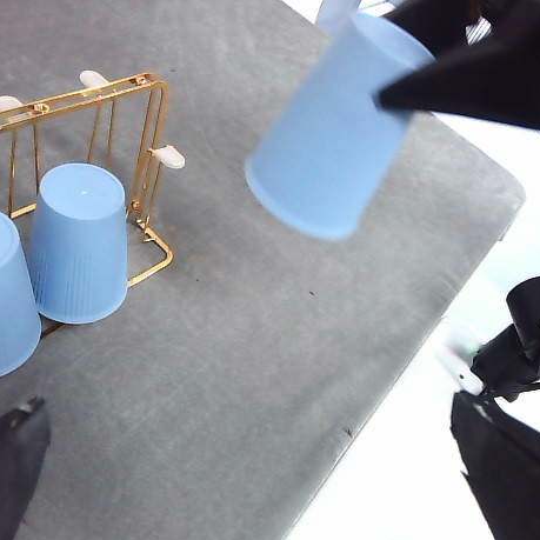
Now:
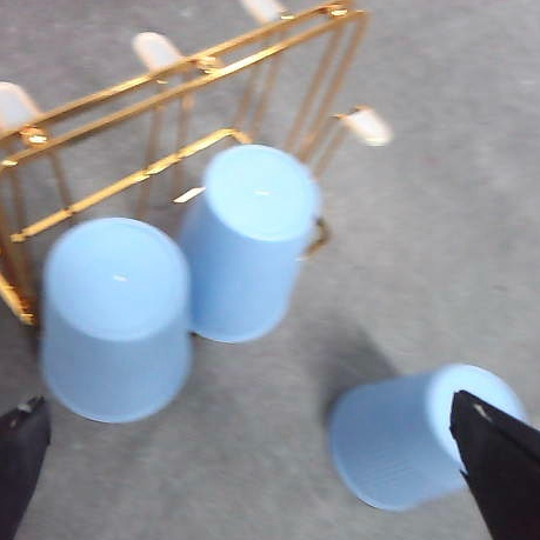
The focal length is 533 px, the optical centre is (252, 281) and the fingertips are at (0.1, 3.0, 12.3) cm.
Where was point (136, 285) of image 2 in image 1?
out of view
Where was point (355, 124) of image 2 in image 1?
[161, 153]
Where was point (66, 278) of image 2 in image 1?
out of view
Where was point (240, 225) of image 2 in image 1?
[67, 210]
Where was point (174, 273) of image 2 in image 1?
[10, 238]
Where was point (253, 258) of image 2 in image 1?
[81, 237]
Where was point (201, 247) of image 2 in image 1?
[42, 239]
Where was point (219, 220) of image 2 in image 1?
[51, 208]
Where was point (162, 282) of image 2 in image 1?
[0, 241]
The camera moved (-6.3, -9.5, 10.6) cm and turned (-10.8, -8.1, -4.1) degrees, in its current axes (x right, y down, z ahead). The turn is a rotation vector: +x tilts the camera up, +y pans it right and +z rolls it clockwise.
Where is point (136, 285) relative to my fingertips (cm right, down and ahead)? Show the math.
Same point in image 1: out of view, so can't triangulate
Depth by eye ≈ 22.3 cm
Right of the camera = (x − centre x) × depth / focal length = (136 − 252) × 22.3 / 533 = -4.9 cm
Down from the camera = (y − centre y) × depth / focal length = (285 − 281) × 22.3 / 533 = 0.2 cm
Offset = (right, down, depth) − fingertips = (-4.9, 0.2, 22.3) − (0.1, 3.0, 12.3) = (-5.0, -2.8, 10.0) cm
Would closing now pinch that exact spot? no
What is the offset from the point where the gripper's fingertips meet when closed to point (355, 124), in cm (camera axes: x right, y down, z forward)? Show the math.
Same point in image 1: (161, 153)
Lens distortion: small
With the camera's turn undone = (161, 153) rotated by (10.8, 8.1, 4.1) degrees = (247, 39)
Disparity in x = 247 − 355 = -108 px
Pixels from centre = 247 − 252 = -5 px
Depth = (focal length × move right − pixels from centre × move ahead) / disparity = (533 × (-6.3) − (-5) × 10.6) / (-108) = (-3357.9 − (-53)) / (-108) = -3304.9 / (-108) = 30.6 cm
Right of the camera = (x − centre x) × depth / focal length = (355 − 252) × 30.6 / 533 = 5.9 cm
Down from the camera = (y − centre y) × depth / focal length = (124 − 281) × 30.6 / 533 = -9.0 cm
Offset = (right, down, depth) − fingertips = (5.9, -9.0, 30.6) − (0.1, 3.0, 12.3) = (5.8, -12.0, 18.3) cm
Would closing now pinch that exact spot? no
